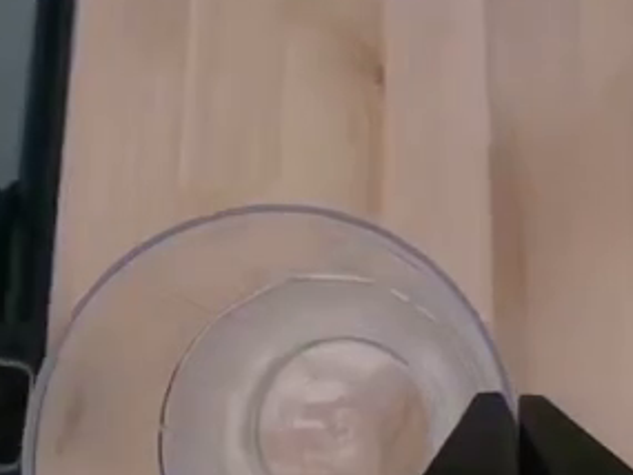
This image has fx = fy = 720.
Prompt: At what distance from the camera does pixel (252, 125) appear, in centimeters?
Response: 33.7 centimeters

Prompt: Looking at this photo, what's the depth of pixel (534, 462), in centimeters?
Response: 7.9 centimeters

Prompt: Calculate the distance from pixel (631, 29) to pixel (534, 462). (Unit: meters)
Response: 0.273 meters

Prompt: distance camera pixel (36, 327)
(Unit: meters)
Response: 0.338 meters

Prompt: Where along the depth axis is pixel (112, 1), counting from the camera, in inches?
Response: 14.8 inches

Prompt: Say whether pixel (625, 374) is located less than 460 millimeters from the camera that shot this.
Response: yes

